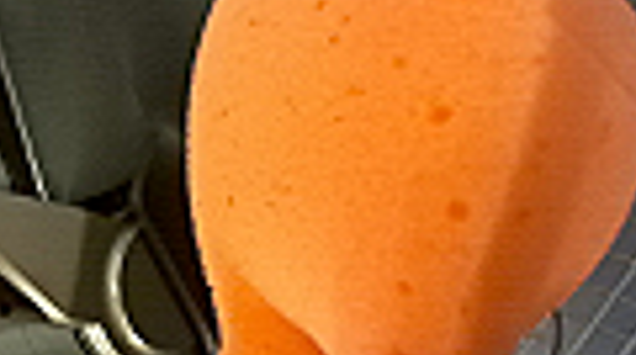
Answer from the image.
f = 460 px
Comparing the spot at (151, 272) and the spot at (617, 294), the smaller distance from the camera belongs to the spot at (151, 272).
Comparing the spot at (182, 251) and the spot at (2, 288), the smaller distance from the camera belongs to the spot at (2, 288).
Comparing the spot at (124, 124) and the spot at (145, 219), the smaller distance from the camera belongs to the spot at (145, 219).
The scene depth at the spot at (145, 198) is 34 cm.
Going straight from the spot at (617, 294) to the spot at (151, 272) covers 58 cm.
